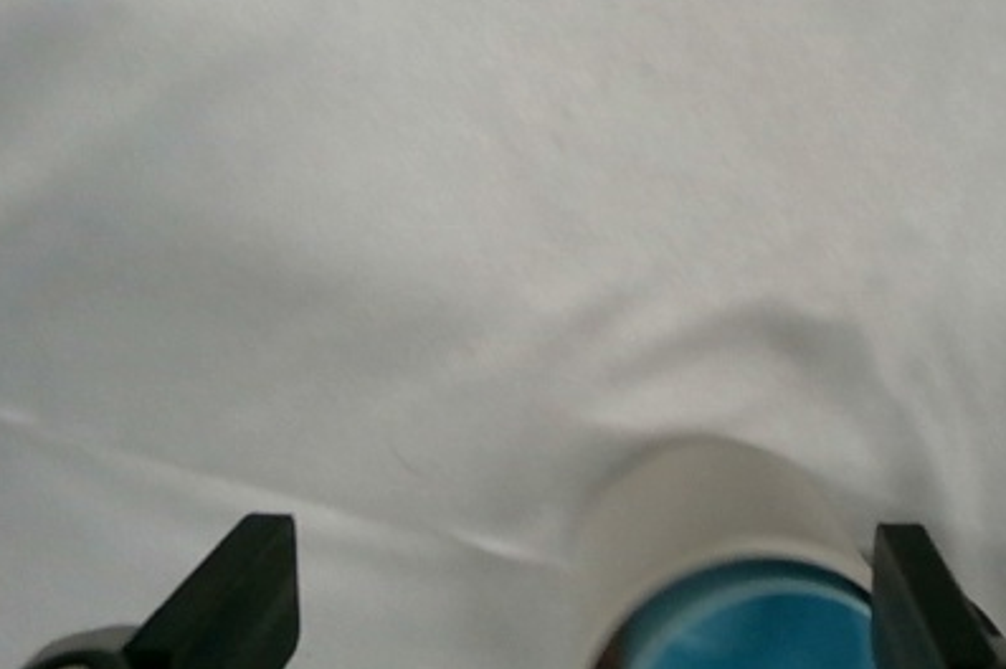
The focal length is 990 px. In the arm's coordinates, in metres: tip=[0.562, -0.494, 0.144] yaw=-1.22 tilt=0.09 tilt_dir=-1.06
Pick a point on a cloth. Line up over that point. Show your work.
Cloth: at (452, 44)
Spot straight below the gripper: (574, 358)
Gap right in the image ≈ -0.035 m
Gap up in the image ≈ 0.099 m
Image right, in the arm's axes = (cos(yaw), sin(yaw)) = (cos(-1.22), sin(-1.22)) = (0.344, -0.939)
Image up, in the arm's axes = (-sin(yaw), cos(yaw)) = (0.939, 0.344)
Move = gap right × image right + gap up × image up = -0.035 × (0.344, -0.939) + 0.099 × (0.939, 0.344) = (0.081, 0.067) m
Target = tip + move = (0.562, -0.494) + (0.081, 0.067) = (0.643, -0.427) m
Length of the move = √(0.081² + 0.067²) = 0.105 m
Lined up before the move (within 0.02 m)? 0.105 ≥ 0.02, so no
